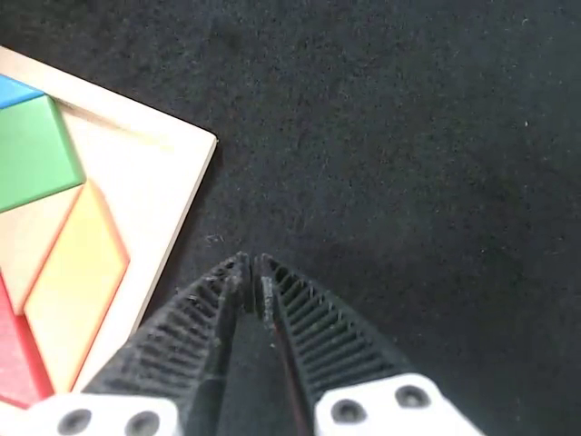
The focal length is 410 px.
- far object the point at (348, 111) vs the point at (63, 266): point at (348, 111)
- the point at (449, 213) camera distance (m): 0.169
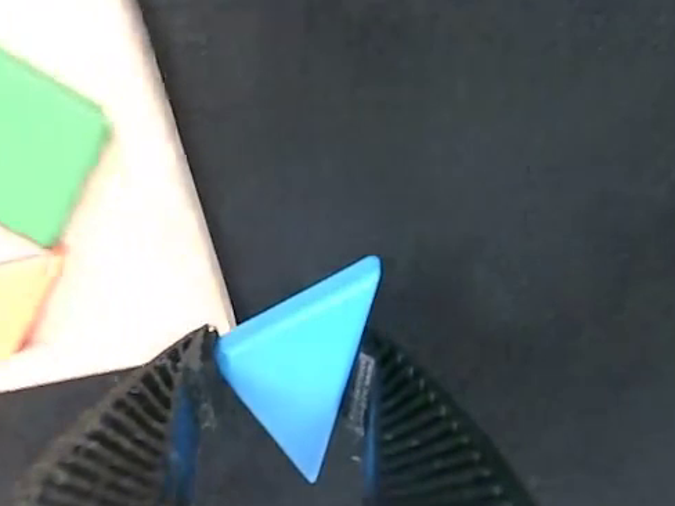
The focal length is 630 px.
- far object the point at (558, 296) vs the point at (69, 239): point at (558, 296)
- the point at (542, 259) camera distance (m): 0.168
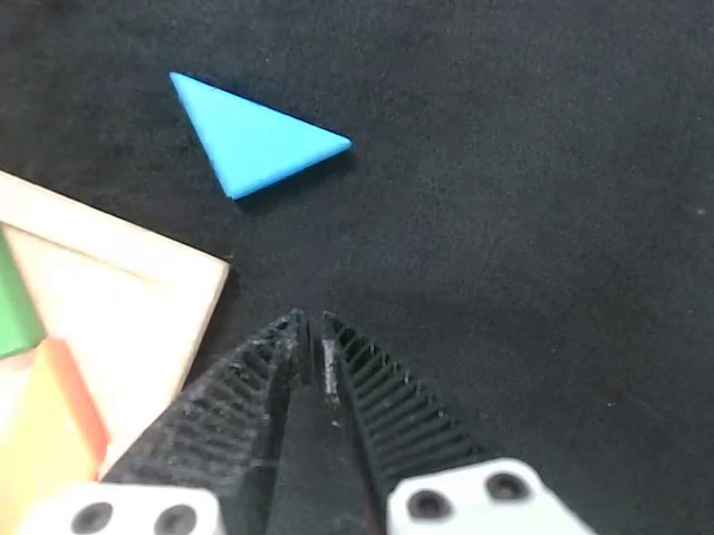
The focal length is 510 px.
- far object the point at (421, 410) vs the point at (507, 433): point at (507, 433)
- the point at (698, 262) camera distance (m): 0.147
